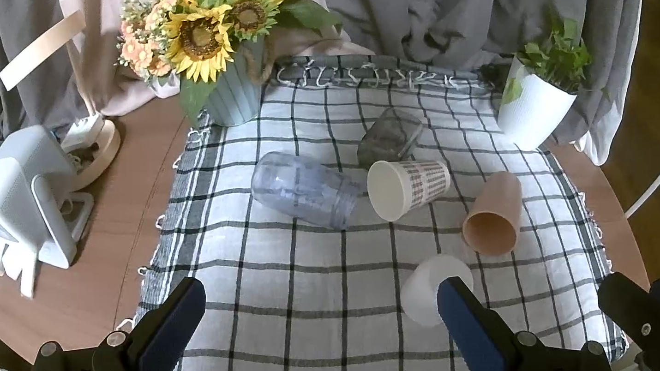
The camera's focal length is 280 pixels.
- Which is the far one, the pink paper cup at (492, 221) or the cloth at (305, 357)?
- The pink paper cup
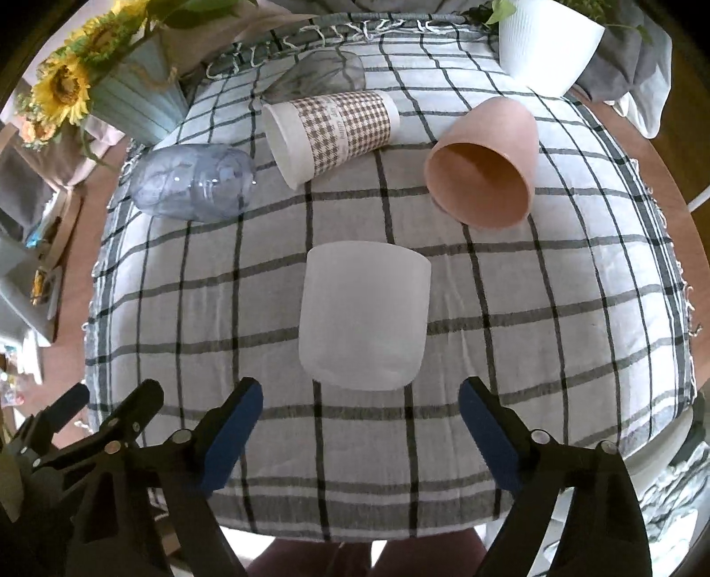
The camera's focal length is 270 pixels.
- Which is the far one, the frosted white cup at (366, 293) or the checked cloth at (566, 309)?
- The checked cloth
